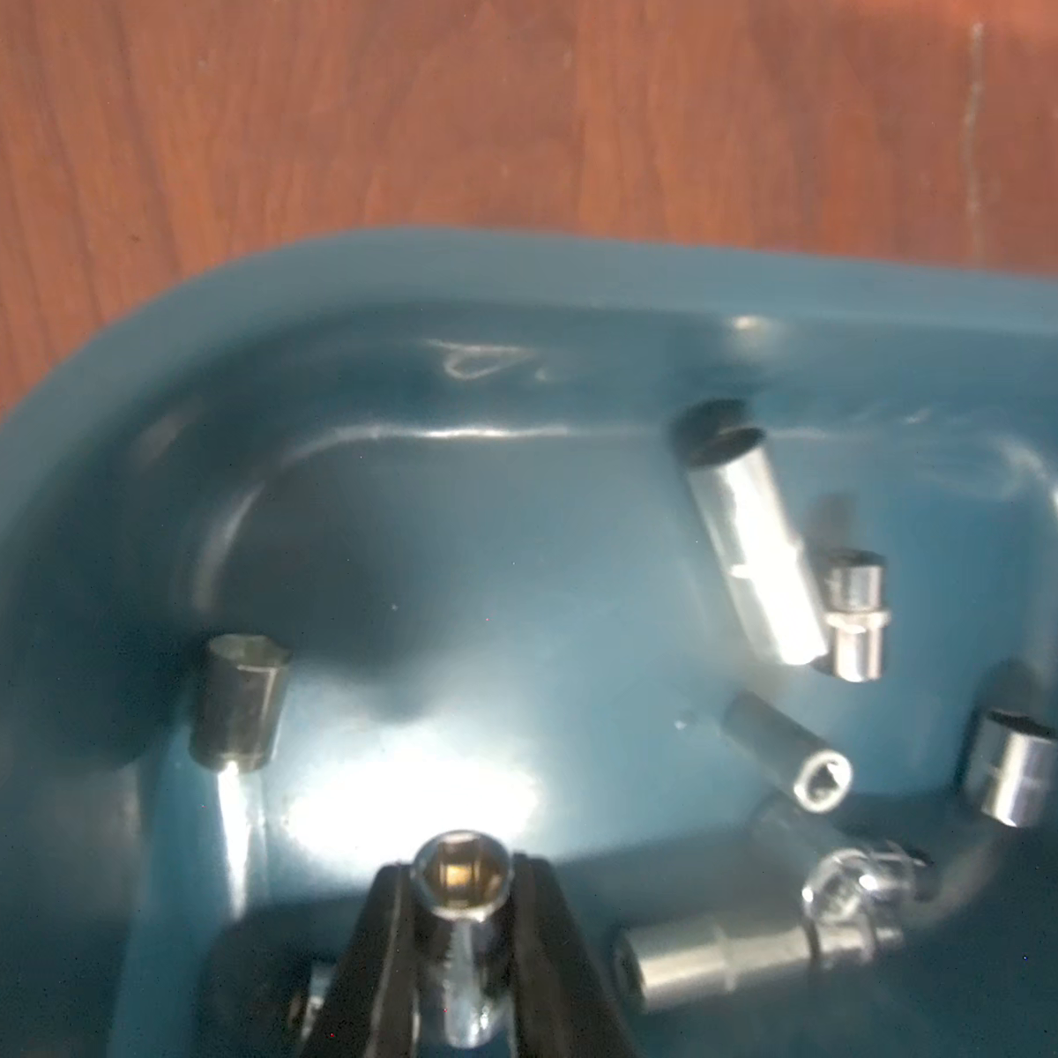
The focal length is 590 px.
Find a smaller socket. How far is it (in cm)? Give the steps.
Location: (1017, 747)
Opposite edges: (993, 819), (1027, 717)
Apparent size = √((1027 - 993)² + (819 - 717)²) = 108 px
Real size ≈ 2.8 cm
Depth = focal length · real size / apparent size = 590 · 2.8 / 108 = 15.3 cm
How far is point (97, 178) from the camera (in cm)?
9.9
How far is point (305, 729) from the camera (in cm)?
12.5
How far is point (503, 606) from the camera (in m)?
0.130
